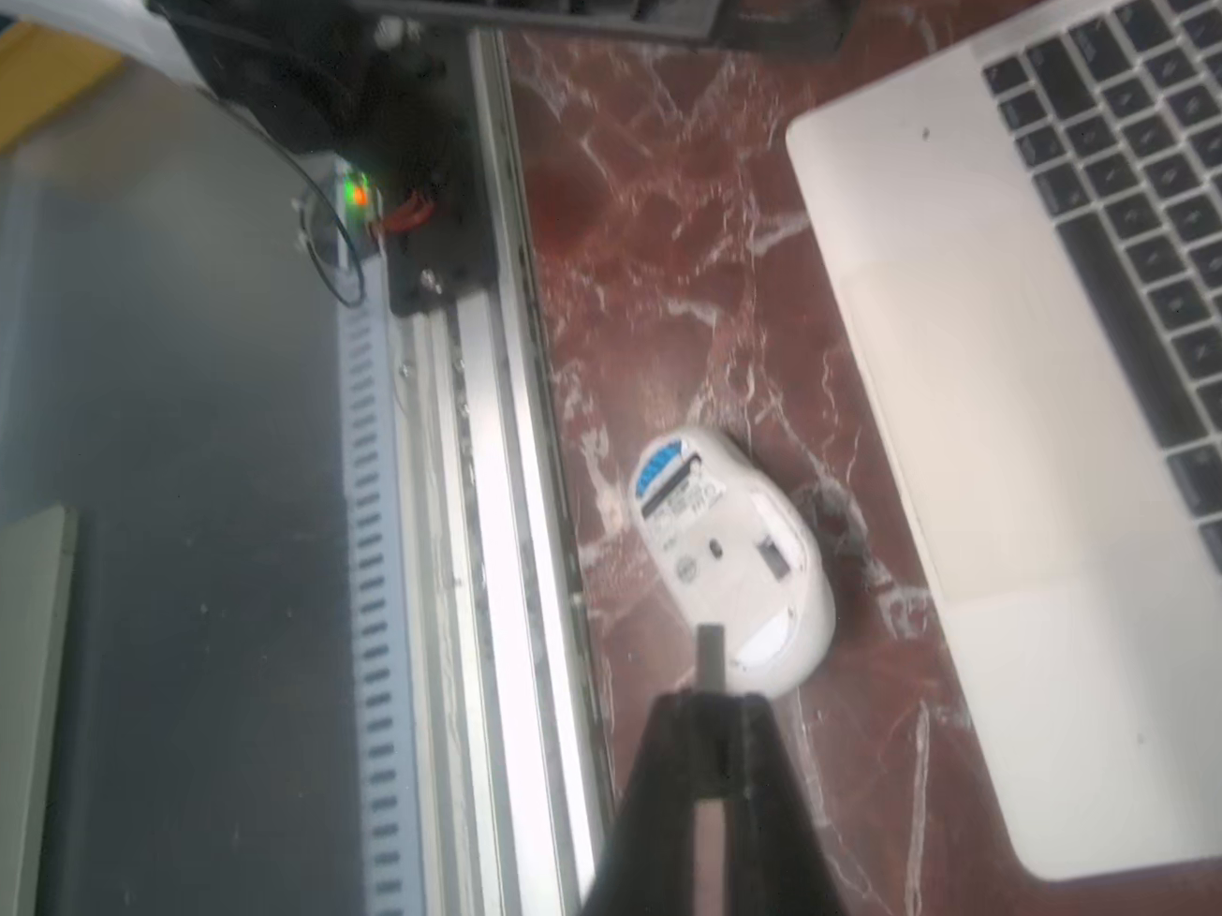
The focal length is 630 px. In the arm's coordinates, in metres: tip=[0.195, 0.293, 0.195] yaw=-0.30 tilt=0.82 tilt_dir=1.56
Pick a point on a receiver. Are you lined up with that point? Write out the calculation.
Receiver: pixel (710, 650)
Going straight down, the gripper lands at: (827, 644)
Offset right in the image ~ -0.002 m
Offset up in the image ~ 0.009 m
Image right, in the arm's axes = (cos(yaw), sin(yaw)) = (cos(-0.30), sin(-0.30)) = (0.955, -0.296)
Image up, in the arm's axes = (-sin(yaw), cos(yaw)) = (0.296, 0.955)
Move = offset right * image right + offset up * image up = -0.002 * (0.955, -0.296) + 0.009 * (0.296, 0.955) = (0.001, 0.009) m
Target = tip + move = (0.195, 0.293) + (0.001, 0.009) = (0.196, 0.302) m
Length of the move = sqrt(0.001**2 + 0.009**2) = 0.009 m
Lined up (within 0.02 m)? 0.009 < 0.02, so yes
